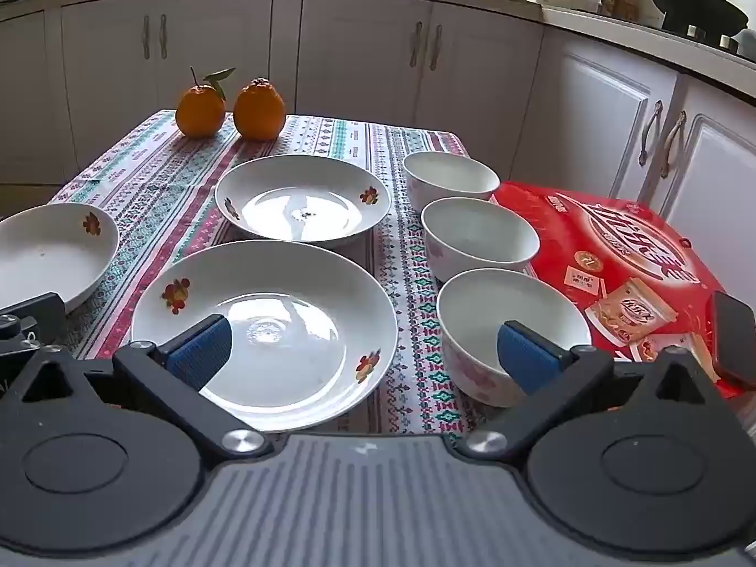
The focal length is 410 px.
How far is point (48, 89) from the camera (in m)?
1.079
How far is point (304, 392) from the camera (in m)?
0.248
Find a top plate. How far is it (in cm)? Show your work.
Pixel: (307, 199)
Edge pixels: (215, 188), (389, 208)
Size in the image = √((389 - 215)² + (208 - 188)²) = 175 px
Physical size ≈ 18.2 cm
Depth = focal length × physical size / size in the image = 410 × 18.2 / 175 = 42.6 cm
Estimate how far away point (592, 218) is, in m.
0.541
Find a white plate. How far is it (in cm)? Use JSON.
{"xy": [313, 322], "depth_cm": 30.2}
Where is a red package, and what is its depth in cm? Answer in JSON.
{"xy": [640, 287], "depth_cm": 41.4}
